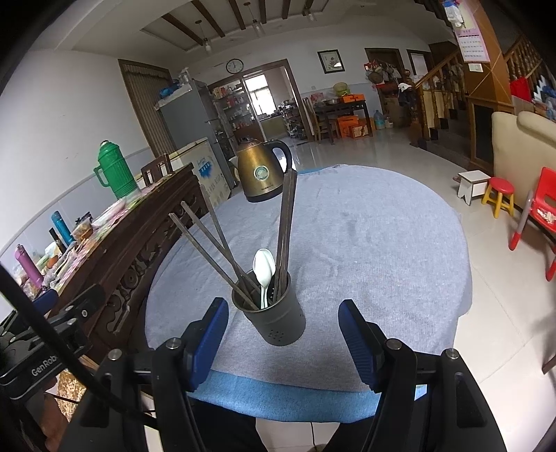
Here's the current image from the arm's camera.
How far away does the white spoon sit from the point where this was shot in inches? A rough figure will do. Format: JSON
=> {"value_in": 11}
